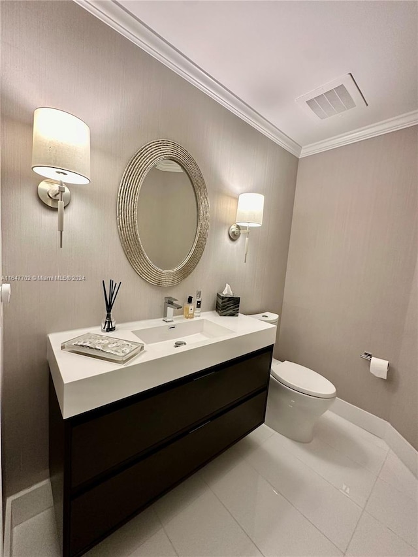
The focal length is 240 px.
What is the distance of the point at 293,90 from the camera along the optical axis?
163cm

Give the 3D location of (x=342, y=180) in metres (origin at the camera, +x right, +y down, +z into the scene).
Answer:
(1.20, -0.88, 2.17)

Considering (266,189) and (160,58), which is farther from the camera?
(266,189)

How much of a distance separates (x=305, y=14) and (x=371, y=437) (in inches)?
111

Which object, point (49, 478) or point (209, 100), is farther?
point (209, 100)

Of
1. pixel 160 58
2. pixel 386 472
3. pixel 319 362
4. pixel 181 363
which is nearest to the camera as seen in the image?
pixel 181 363

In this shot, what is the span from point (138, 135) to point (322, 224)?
1776 millimetres

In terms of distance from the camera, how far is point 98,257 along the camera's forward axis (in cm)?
129

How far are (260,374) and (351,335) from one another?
1.04 meters

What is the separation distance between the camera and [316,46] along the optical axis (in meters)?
1.28

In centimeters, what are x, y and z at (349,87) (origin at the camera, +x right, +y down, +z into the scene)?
(89, -122, 154)

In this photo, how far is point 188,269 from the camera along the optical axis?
1.69 m

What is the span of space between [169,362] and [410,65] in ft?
6.77

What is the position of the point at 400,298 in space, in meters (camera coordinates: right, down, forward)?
(1.47, 0.16, 1.85)

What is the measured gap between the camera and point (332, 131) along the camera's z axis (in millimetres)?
2076

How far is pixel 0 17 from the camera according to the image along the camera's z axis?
3.04ft

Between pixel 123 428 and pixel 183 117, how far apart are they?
1731mm

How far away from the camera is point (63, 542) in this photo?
3.00 feet

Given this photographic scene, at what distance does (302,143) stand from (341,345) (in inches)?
76.1

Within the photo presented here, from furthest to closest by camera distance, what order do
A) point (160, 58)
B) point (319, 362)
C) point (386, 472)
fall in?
point (319, 362), point (386, 472), point (160, 58)

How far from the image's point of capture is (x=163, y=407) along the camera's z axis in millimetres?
1098

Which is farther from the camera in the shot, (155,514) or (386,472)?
(386,472)

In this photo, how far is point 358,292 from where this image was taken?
2.07m
